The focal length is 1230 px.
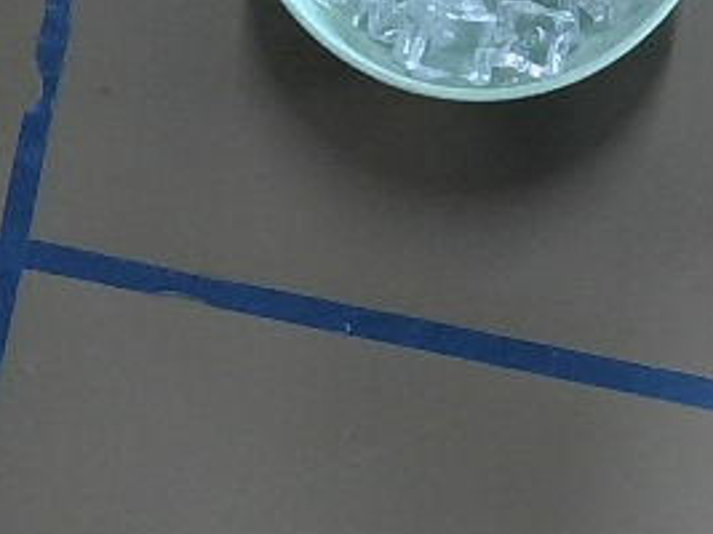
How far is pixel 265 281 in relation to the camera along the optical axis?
0.408 m

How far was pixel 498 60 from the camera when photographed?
0.345 metres

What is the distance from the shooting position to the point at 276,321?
0.408 metres

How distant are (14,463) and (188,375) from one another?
6.4cm

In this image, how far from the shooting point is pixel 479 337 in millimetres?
395

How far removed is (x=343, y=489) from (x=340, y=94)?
12.7 centimetres

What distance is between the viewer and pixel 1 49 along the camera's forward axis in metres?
0.424

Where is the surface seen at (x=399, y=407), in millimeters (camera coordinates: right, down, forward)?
(14, 45, 400)

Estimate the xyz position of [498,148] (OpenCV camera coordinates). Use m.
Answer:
(0.045, -0.038, 0.392)

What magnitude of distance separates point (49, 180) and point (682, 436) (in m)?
0.221

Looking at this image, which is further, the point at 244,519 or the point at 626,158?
the point at 244,519

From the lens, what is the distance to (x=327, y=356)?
405 mm

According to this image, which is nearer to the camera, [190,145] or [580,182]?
[580,182]

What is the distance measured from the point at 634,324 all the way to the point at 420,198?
0.260ft

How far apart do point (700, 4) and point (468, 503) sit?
0.176 metres

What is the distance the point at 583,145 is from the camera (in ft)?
1.269

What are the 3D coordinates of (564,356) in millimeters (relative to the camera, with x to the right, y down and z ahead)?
(66, 29, 389)

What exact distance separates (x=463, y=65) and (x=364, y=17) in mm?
32

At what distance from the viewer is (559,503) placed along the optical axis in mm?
390

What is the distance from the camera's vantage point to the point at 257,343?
1.342 feet

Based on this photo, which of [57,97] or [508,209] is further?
[57,97]
